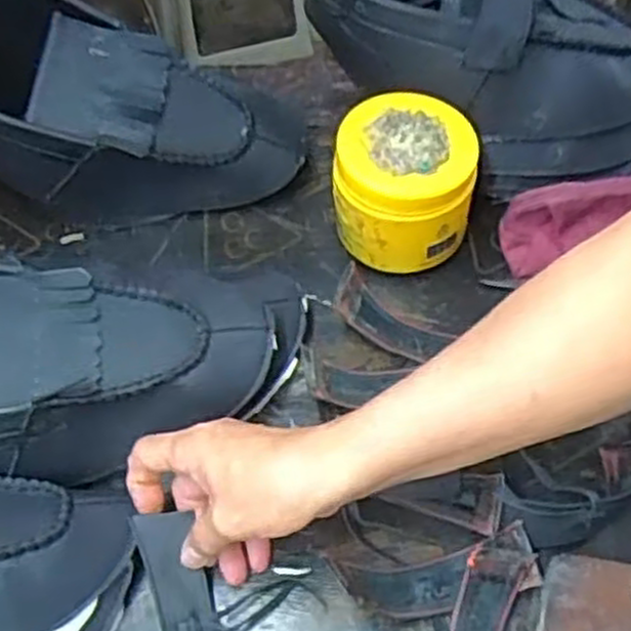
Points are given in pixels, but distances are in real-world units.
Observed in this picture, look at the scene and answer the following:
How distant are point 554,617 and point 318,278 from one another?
281mm

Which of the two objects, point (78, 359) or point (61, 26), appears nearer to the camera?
point (78, 359)

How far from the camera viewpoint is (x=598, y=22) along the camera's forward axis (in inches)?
23.05

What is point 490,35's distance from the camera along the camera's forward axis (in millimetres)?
545

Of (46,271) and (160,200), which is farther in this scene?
(160,200)

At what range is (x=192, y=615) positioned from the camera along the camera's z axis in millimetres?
458

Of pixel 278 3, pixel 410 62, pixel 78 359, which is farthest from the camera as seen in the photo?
pixel 278 3

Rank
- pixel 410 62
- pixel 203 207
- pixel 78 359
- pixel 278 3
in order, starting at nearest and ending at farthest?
pixel 78 359, pixel 410 62, pixel 203 207, pixel 278 3

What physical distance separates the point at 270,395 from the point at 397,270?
12.7 centimetres

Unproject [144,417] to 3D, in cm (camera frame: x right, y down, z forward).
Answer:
(-10.3, 6.2, 49.2)

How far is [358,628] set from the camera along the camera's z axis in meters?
0.459

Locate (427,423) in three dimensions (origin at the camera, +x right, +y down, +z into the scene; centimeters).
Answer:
(5.5, 5.3, 39.4)

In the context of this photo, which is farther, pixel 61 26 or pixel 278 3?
pixel 278 3

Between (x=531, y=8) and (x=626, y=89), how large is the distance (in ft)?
0.291

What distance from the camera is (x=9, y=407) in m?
0.452

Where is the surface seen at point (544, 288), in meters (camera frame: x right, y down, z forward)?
(0.111, -0.013, 0.393)

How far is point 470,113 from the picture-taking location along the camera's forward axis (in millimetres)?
575

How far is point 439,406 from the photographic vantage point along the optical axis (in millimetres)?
393

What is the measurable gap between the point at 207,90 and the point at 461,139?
7.38 inches

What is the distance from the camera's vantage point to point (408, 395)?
0.403 m

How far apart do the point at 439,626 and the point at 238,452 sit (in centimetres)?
15.9

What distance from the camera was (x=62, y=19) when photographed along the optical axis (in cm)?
57.4

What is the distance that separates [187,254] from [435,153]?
20.0cm
